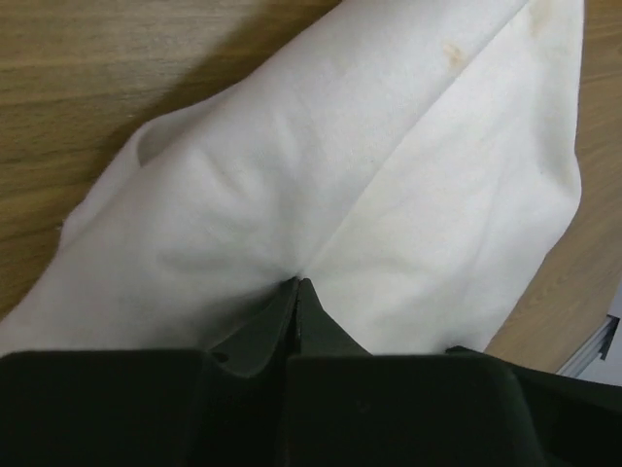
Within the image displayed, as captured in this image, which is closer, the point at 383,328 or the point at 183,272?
the point at 183,272

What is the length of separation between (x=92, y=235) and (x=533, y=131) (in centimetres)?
19.4

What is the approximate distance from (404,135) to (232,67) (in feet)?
0.212

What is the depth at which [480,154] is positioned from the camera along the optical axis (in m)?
0.169

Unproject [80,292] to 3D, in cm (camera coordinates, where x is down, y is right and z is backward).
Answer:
(1.4, -6.2, -10.0)

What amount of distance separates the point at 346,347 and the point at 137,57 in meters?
0.091

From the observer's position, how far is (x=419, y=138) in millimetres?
149

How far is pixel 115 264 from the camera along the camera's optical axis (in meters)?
0.101

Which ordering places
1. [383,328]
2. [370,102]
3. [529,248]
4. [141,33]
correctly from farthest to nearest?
[529,248], [383,328], [370,102], [141,33]

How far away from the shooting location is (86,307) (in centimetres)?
10.2

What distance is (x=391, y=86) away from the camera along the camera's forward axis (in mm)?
122

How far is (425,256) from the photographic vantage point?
0.167m

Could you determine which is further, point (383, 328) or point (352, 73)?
point (383, 328)

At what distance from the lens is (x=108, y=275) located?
10.1 cm

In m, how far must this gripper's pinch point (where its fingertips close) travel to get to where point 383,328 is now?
0.049

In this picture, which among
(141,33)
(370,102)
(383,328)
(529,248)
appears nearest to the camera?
(141,33)

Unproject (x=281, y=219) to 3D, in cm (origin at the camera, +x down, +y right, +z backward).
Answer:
(-0.6, -1.0, -12.1)

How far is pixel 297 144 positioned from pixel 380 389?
0.092 m

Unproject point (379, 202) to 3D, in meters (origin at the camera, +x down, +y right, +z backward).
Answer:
(-0.014, 0.026, -0.149)

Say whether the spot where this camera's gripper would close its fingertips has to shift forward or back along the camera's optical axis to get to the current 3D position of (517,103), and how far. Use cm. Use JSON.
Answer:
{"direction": "forward", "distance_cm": 2.5}

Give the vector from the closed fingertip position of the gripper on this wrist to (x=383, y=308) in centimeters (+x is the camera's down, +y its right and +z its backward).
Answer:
(1.2, 3.7, -1.8)

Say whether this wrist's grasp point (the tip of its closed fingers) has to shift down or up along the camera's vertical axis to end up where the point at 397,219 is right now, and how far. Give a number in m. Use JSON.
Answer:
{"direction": "up", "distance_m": 0.026}

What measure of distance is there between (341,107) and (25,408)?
10.6 cm

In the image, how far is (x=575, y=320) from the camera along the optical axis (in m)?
0.489

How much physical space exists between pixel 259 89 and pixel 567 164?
17.8 centimetres

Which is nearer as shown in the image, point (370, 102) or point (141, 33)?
point (141, 33)

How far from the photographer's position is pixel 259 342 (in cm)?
8.4
